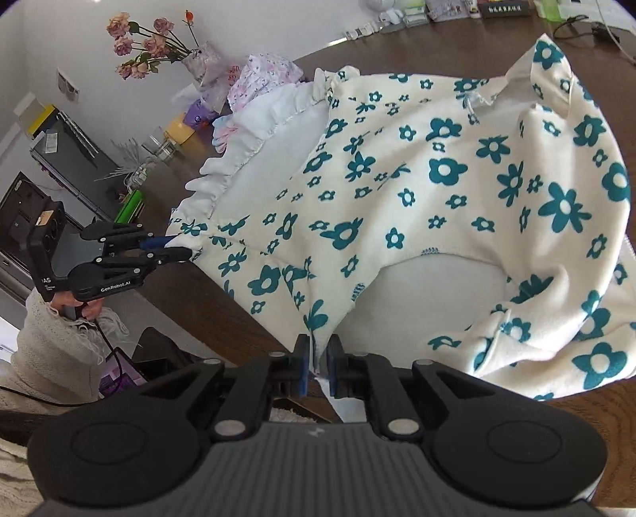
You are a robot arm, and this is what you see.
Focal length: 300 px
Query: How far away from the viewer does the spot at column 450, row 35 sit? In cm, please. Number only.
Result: 36.0
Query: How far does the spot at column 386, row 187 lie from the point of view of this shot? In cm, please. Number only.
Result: 19.8
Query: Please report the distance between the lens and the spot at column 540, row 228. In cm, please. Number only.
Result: 12.4
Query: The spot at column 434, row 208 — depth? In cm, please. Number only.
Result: 18.7
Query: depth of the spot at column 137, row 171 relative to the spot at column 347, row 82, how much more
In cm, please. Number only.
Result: 158.7
